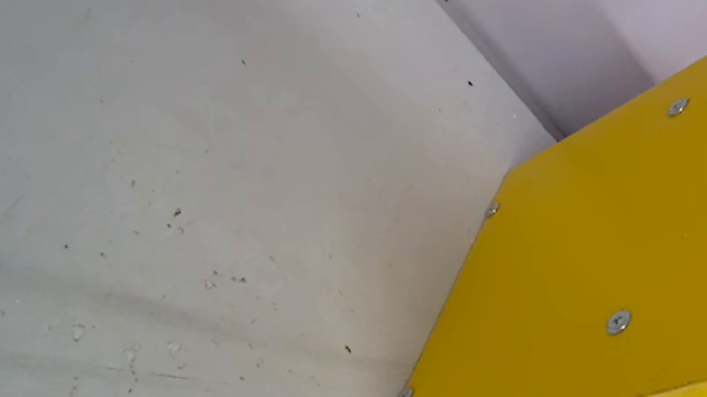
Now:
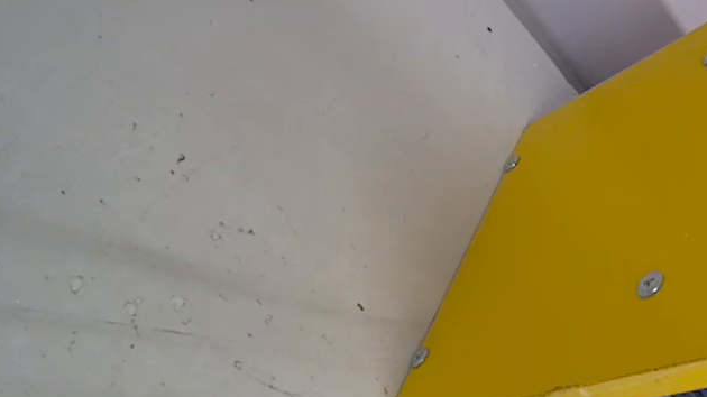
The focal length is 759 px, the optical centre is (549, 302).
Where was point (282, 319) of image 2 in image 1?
[272, 362]
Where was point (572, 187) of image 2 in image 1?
[549, 232]
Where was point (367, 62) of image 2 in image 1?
[353, 117]
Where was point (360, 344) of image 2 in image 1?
[348, 385]
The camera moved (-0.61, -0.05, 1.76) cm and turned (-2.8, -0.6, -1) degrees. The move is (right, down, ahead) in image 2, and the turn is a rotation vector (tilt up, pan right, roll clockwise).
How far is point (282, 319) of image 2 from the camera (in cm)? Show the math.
Match in image 1: (272, 362)
Lens distortion: small
Corrected for the turn = (272, 362) rotated by (2.8, 0.6, 1) degrees = (281, 320)
Parallax in x = 281 - 282 = -1 px, too small to triangulate
Depth by eye ≈ 31.4 cm
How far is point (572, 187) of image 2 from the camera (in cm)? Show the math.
Match in image 1: (549, 232)
Lens distortion: small, but non-square pixels can throw off triangulation
Depth by eye ≈ 35.2 cm
